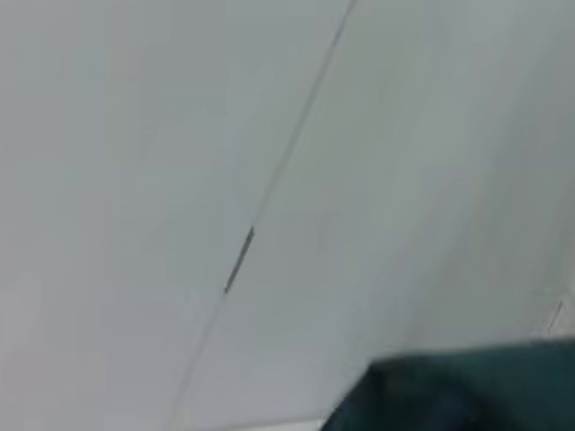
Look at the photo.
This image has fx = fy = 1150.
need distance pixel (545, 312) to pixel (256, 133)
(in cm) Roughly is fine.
around 67 centimeters
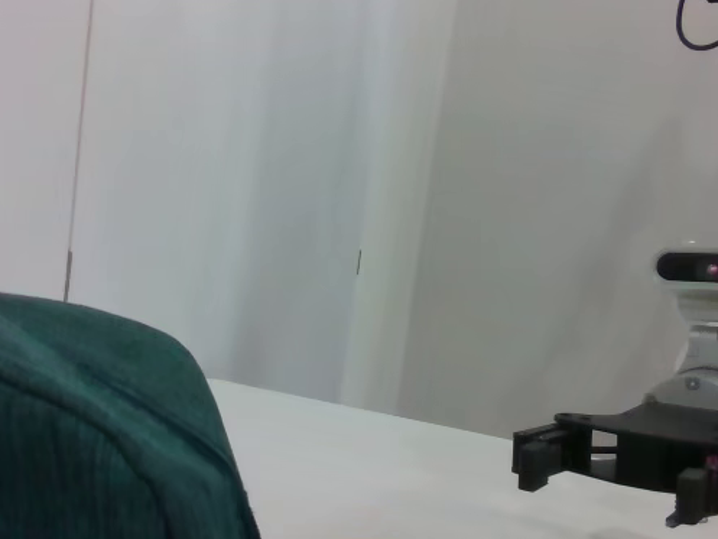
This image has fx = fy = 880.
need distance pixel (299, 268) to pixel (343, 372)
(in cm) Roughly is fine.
around 27 centimeters
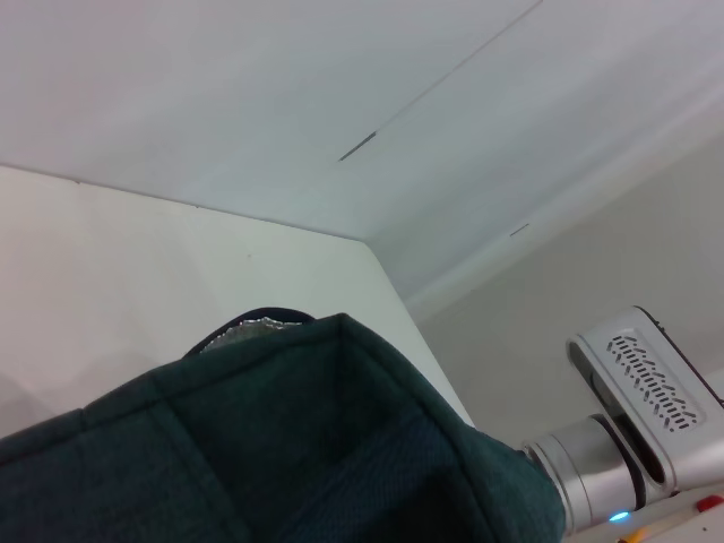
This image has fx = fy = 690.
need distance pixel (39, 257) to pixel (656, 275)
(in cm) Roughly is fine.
around 127 centimeters
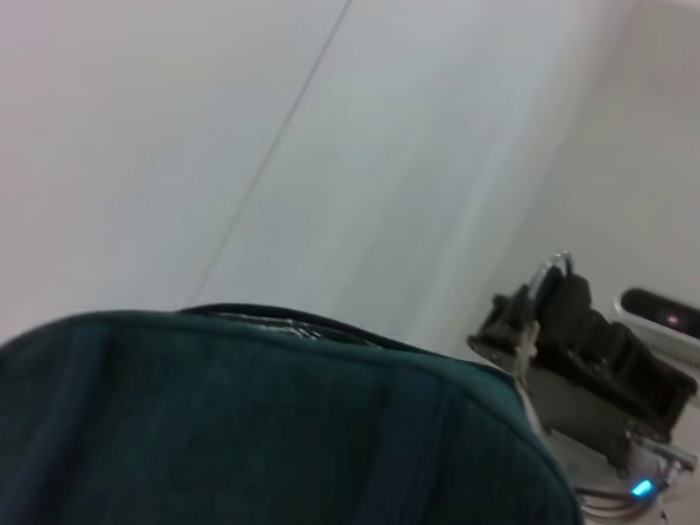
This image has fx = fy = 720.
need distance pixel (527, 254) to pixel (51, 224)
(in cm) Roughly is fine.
around 117 centimeters
